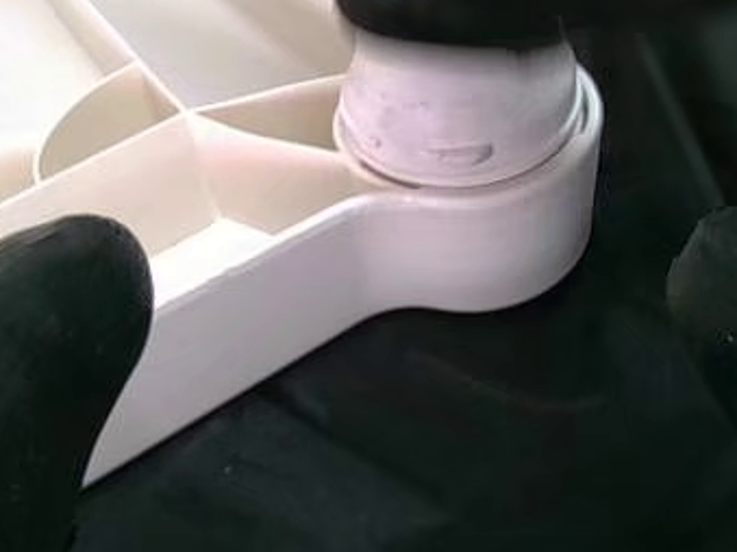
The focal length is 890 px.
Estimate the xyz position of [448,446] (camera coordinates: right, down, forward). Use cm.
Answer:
(1.2, 2.5, 13.1)

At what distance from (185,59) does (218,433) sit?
0.097 m

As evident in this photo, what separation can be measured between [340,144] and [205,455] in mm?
51

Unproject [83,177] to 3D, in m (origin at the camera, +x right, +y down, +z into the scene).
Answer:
(-0.045, -0.015, 0.137)

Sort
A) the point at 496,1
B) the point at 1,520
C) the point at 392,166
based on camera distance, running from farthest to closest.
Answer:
the point at 392,166, the point at 496,1, the point at 1,520

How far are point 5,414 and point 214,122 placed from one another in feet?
0.270

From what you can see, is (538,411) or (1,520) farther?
(538,411)

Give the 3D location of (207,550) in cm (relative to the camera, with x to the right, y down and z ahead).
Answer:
(-2.2, 3.8, 12.5)

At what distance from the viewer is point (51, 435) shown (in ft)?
0.238

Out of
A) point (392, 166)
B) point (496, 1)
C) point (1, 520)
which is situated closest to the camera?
point (1, 520)

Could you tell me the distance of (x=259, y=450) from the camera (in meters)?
0.134

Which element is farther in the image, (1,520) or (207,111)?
(207,111)

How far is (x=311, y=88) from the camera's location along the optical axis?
142mm

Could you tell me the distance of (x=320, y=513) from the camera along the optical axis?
127mm

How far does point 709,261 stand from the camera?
0.093 meters

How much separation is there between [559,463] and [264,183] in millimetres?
62

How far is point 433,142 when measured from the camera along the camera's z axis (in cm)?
12.1

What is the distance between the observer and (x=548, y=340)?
0.139 meters

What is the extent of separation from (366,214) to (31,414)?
6.5 cm

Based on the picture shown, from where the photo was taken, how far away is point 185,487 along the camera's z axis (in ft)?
0.431

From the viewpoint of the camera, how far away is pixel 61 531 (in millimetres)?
77

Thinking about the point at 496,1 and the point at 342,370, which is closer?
the point at 496,1

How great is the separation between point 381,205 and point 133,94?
5.7cm
